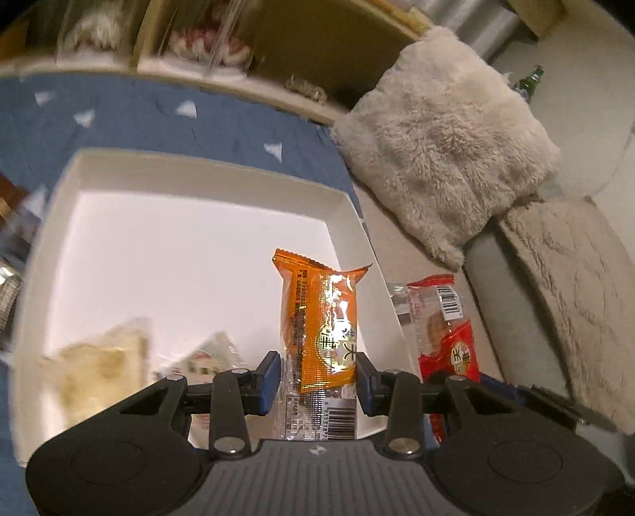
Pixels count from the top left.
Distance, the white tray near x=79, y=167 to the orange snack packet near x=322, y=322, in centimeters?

27.5 cm

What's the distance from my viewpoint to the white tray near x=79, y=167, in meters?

0.200 m

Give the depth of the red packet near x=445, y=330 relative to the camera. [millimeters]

186 mm

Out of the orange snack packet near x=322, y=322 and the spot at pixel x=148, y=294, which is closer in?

the orange snack packet near x=322, y=322

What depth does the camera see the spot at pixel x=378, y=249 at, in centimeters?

44.6 cm

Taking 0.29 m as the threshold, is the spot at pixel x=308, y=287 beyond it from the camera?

nope

